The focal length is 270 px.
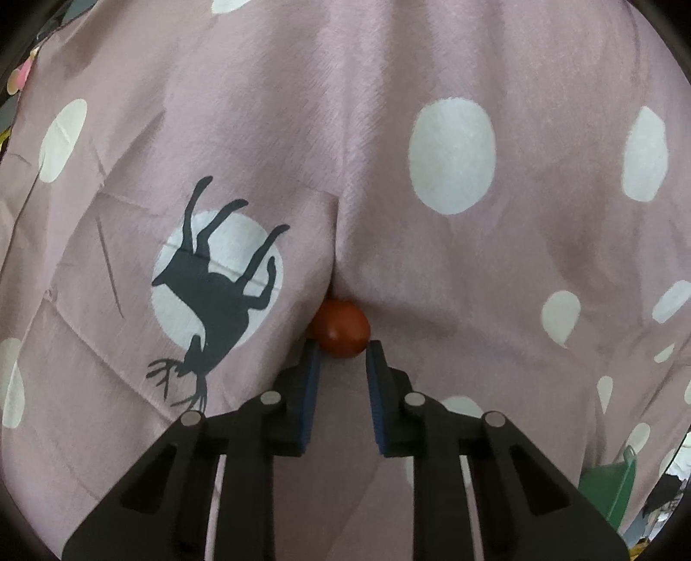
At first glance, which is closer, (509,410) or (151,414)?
(151,414)

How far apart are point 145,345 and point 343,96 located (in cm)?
15.0

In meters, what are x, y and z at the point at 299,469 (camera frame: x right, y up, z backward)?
(-0.023, -0.093, -0.106)

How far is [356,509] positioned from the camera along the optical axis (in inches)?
4.11

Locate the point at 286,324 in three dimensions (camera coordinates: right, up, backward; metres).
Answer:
(-0.023, -0.017, -0.101)

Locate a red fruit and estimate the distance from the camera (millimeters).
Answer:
[341,328], 115 millimeters

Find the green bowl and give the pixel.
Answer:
(609,488)

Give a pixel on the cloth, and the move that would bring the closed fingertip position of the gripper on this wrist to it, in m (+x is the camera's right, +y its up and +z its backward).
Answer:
(389,130), offset (0.020, 0.104, 0.025)

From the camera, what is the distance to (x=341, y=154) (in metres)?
0.107

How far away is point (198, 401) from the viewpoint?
0.324ft

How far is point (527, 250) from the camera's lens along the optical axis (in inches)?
6.75

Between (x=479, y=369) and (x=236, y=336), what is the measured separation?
149 millimetres

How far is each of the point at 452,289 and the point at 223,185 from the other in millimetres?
127

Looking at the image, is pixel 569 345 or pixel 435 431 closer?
pixel 435 431

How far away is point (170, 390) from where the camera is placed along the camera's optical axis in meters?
0.098

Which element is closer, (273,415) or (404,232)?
(273,415)

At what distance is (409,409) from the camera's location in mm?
77

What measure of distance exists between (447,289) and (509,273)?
3.18 inches

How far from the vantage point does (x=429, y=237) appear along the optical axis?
137 millimetres

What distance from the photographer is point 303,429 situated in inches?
2.92
